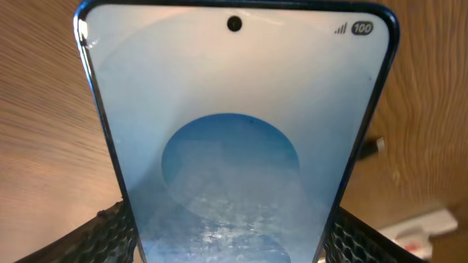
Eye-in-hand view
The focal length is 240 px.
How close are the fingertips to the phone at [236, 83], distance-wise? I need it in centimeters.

Roughly 5.8cm

